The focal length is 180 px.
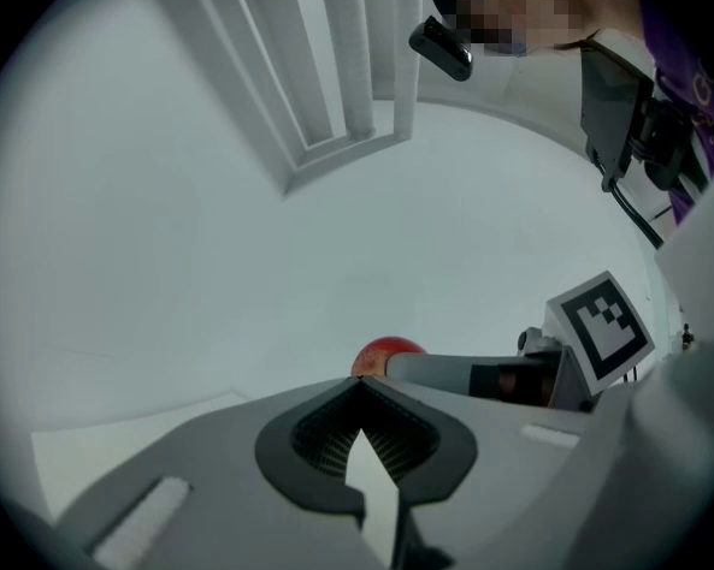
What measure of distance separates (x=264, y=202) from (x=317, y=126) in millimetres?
530

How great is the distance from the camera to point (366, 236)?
0.63 m

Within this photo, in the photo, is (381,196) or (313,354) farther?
(381,196)

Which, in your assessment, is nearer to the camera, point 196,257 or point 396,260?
point 196,257

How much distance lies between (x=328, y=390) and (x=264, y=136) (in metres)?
0.82

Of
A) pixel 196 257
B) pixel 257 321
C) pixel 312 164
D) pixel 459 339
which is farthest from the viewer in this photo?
pixel 312 164

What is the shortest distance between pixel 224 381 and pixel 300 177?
0.90m

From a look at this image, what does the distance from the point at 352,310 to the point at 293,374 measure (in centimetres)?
28.7

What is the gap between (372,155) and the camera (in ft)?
2.43

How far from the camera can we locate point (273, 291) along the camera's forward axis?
61.8 centimetres

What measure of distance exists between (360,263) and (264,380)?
52.1 cm

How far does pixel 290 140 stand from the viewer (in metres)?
0.68

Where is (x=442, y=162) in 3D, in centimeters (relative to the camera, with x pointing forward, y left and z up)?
(68.4, -37.7, 55.5)

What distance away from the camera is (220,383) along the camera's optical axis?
50.3 cm

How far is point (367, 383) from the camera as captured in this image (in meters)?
0.10

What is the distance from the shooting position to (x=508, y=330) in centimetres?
47.3

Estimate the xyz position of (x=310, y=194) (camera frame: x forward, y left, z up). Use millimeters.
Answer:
(722, 201, 388)

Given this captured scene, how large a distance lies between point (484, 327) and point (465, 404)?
0.56 meters

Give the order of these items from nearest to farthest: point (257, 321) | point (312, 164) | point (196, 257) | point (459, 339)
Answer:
point (196, 257) → point (459, 339) → point (257, 321) → point (312, 164)

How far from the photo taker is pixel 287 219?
27.54 inches

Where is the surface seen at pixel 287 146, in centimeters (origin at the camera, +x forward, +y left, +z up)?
(67.2, 31.2, 61.6)

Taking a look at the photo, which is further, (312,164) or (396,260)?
(312,164)

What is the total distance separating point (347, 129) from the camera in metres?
0.75
